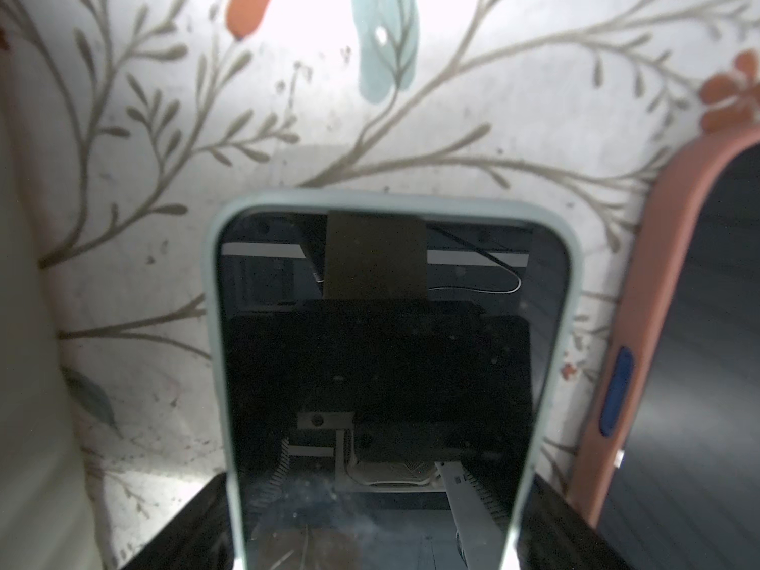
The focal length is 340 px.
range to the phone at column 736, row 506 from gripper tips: 0.089m
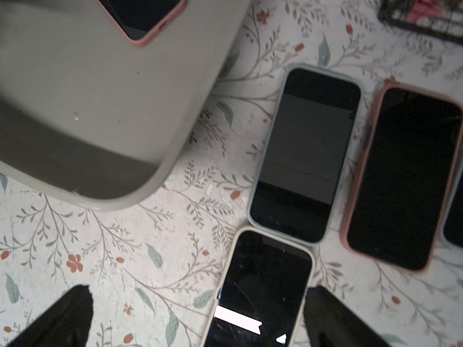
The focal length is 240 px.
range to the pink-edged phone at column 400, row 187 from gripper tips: 0.219m
